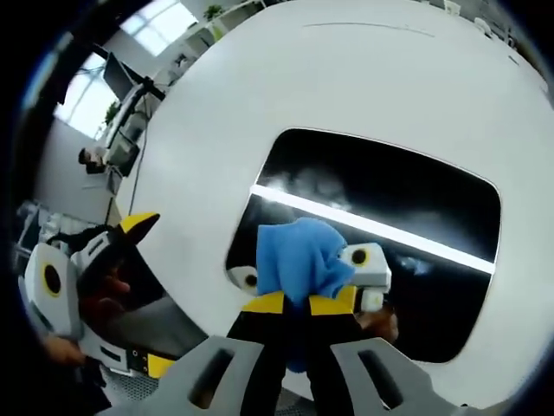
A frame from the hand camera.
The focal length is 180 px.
Query: The point at (389, 269) — depth (cm)?
Result: about 11.0 centimeters
Query: For this image, determine the depth of the point at (173, 302). Use cm.
Result: about 18.4 centimeters
Query: Which is at a greater distance from the camera, the point at (375, 248) or the point at (209, 349)?
Result: the point at (375, 248)
Query: Quick one: the point at (289, 276) or the point at (374, 67), which is farther out from the camera?
Result: the point at (374, 67)
Query: What's the camera's distance to the point at (215, 200) (cm)?
Result: about 19.2 centimeters
Query: How distant is the point at (173, 302) from the point at (389, 269) (cm)?
Result: about 24.7 centimeters
